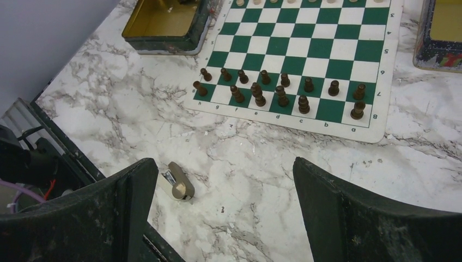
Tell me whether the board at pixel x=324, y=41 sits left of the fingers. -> No
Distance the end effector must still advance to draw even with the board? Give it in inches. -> 11.7 inches
